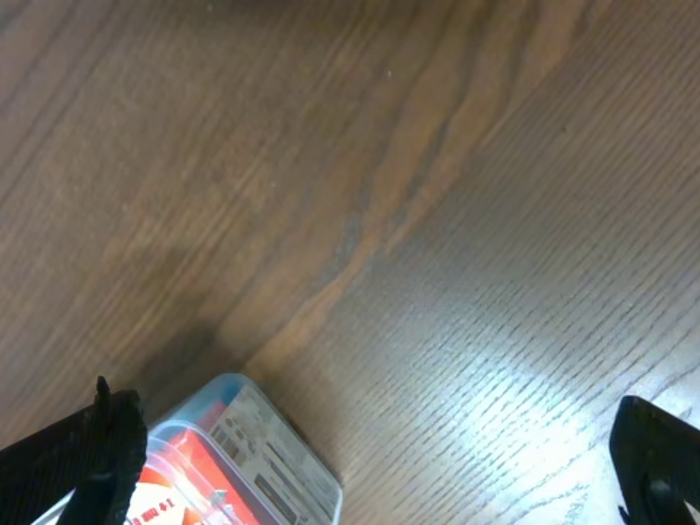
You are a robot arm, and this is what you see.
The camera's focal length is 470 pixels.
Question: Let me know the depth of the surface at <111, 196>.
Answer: 28 cm

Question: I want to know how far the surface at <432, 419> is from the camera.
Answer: 28 cm

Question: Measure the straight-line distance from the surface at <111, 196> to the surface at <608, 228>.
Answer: 28 cm

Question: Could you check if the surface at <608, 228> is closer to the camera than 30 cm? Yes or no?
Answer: yes

